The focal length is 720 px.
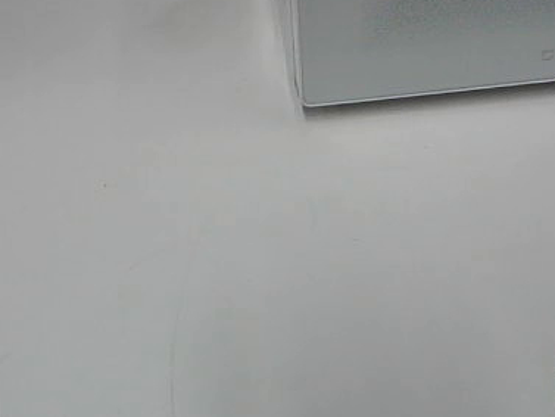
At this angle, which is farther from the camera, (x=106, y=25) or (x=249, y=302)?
(x=106, y=25)

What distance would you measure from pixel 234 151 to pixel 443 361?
218 millimetres

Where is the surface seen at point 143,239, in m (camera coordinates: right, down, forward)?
(-0.088, 0.020, 0.477)

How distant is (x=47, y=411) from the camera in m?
0.399

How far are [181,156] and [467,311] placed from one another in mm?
231

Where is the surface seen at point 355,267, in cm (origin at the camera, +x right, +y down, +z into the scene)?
(4.8, 3.6, 44.7)

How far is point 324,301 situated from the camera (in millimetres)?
432

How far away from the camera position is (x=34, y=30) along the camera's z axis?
0.655m

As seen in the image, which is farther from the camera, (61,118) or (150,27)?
(150,27)

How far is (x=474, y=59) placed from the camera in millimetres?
507

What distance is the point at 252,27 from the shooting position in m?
0.631

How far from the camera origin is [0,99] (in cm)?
59.1

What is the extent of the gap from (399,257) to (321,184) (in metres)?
0.081

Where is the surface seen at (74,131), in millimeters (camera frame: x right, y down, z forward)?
(-155, -58, 557)

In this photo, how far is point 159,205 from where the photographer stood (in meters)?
0.497

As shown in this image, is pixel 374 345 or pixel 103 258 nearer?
pixel 374 345

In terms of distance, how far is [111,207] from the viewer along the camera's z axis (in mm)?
499

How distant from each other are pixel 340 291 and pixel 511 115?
197 millimetres

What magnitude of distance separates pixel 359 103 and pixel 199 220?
0.156 metres

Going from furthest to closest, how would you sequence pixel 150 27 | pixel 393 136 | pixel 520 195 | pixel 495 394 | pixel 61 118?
pixel 150 27
pixel 61 118
pixel 393 136
pixel 520 195
pixel 495 394

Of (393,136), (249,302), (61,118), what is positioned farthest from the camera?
(61,118)

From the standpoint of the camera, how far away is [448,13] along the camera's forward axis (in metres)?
0.478

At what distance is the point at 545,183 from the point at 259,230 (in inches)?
7.48
